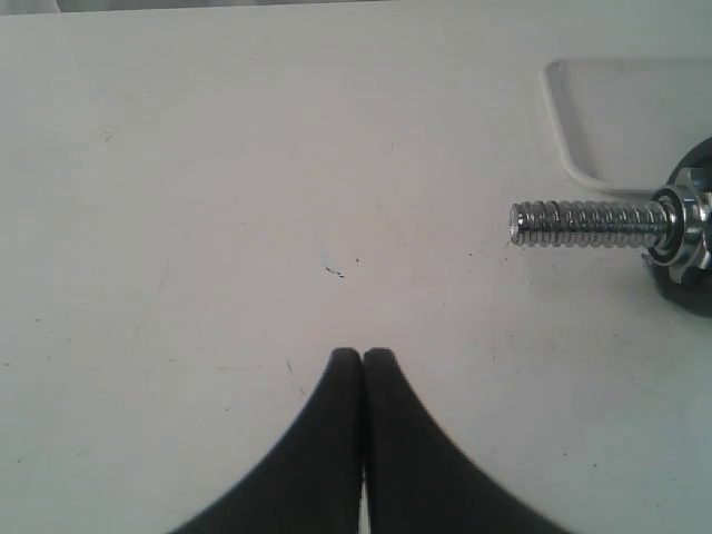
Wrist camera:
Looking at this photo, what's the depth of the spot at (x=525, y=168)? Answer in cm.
38.2 centimeters
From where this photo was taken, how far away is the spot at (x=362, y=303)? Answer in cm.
29.5 centimeters
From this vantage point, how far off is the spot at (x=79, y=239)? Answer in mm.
347 millimeters
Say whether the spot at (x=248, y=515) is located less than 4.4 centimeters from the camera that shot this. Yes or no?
no
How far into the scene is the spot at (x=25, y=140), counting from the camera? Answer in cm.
44.4 centimeters
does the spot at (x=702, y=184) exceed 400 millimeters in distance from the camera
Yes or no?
no
